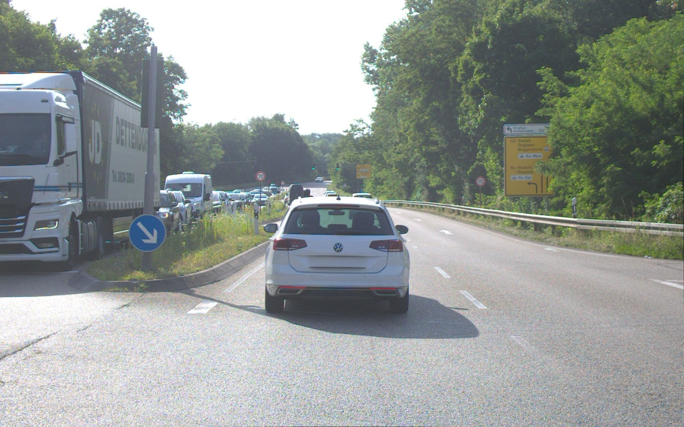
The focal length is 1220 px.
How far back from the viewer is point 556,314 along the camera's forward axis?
602 inches

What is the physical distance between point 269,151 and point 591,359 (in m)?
64.5

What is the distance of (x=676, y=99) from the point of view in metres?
44.4

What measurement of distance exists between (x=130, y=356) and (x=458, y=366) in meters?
3.02

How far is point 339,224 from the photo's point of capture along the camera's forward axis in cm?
1373

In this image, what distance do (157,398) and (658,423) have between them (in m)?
3.54

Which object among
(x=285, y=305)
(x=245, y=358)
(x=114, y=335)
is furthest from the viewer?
(x=285, y=305)

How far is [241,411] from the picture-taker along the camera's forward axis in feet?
27.8

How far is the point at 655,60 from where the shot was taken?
1994 inches

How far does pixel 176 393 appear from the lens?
9.16 meters

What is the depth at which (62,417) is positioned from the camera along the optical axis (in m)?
8.10

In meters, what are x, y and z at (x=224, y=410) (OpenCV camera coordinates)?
(-0.80, 1.39, 8.44)

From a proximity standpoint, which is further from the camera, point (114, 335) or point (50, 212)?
point (50, 212)

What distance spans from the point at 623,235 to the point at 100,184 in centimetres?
1504

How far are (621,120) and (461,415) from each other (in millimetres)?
38722

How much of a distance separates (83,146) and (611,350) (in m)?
13.5

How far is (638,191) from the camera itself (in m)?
43.0

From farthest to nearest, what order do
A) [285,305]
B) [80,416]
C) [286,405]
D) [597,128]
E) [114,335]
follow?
[597,128] > [285,305] > [114,335] > [286,405] > [80,416]

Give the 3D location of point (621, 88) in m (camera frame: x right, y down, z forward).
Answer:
(10.38, -4.43, 44.91)

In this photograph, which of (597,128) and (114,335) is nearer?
(114,335)

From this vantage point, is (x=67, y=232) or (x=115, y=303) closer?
(x=115, y=303)

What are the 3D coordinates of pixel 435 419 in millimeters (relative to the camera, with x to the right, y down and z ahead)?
(641, 1394, 8136)

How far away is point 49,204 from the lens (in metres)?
22.6
